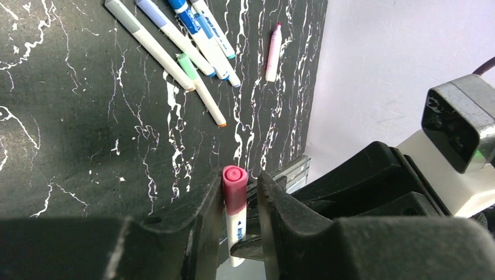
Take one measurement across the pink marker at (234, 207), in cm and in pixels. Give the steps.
True size: about 1.2 cm
Edges: (226, 207), (246, 207)
Apparent size = 246 - 226 = 20 px
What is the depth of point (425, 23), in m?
0.593
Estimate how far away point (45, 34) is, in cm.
17.5
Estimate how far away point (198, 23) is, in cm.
28.3
